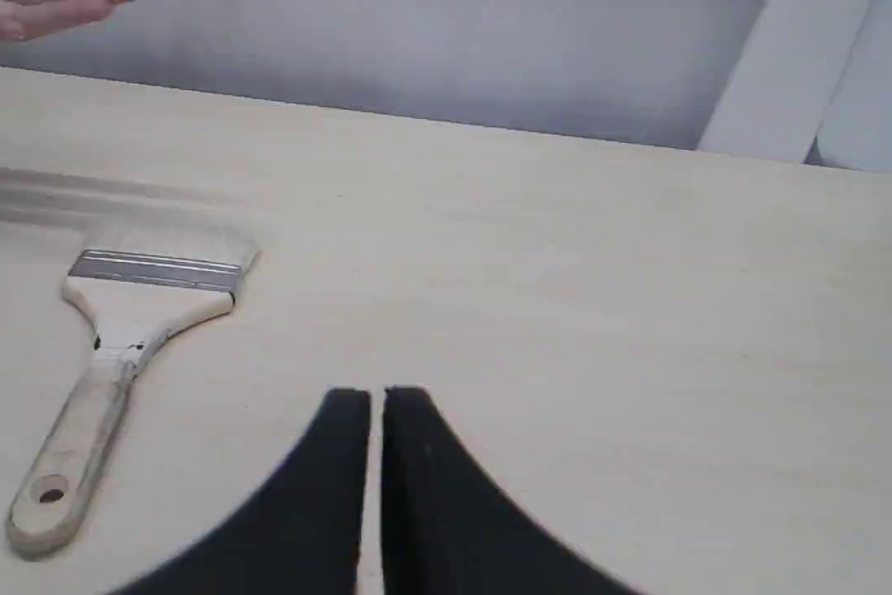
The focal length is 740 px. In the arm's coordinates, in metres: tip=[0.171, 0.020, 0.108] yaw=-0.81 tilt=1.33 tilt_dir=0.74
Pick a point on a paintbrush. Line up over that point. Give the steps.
Paintbrush: pixel (125, 330)
Going straight down, the gripper lands: below the image
Gap right in the image ~ -0.111 m
Gap up in the image ~ 0.214 m
Image right, in the arm's axes = (cos(yaw), sin(yaw)) = (cos(-0.81), sin(-0.81)) = (0.689, -0.724)
Image up, in the arm's axes = (-sin(yaw), cos(yaw)) = (0.724, 0.689)
Move = gap right * image right + gap up * image up = -0.111 * (0.689, -0.724) + 0.214 * (0.724, 0.689) = (0.078, 0.228) m
Target = tip + move = (0.171, 0.020) + (0.078, 0.228) = (0.249, 0.248) m
Length of the move = sqrt(0.078**2 + 0.228**2) = 0.241 m
Lined up before moving (within 0.02 m)? 0.241 >= 0.02, so no
